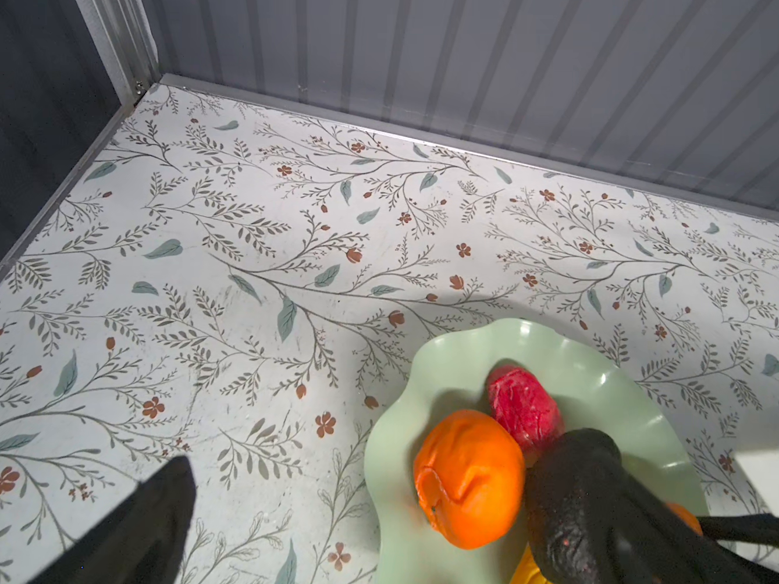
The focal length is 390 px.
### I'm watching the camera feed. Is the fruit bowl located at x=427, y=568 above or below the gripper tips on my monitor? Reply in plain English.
In the photo, the fruit bowl located at x=427, y=568 is below the gripper tips.

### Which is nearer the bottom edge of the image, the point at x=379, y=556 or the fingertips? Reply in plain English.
The point at x=379, y=556 is nearer the bottom of the image than the fingertips.

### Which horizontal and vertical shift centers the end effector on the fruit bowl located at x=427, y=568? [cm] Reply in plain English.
Move the gripper 2.5 cm right and 16.2 cm down.

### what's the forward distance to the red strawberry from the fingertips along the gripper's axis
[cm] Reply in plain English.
Looks like 14.2 cm.

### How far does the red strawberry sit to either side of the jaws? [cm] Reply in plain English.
10.1 cm right, roughly.

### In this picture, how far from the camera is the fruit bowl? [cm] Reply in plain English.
Its depth is about 22.2 cm.

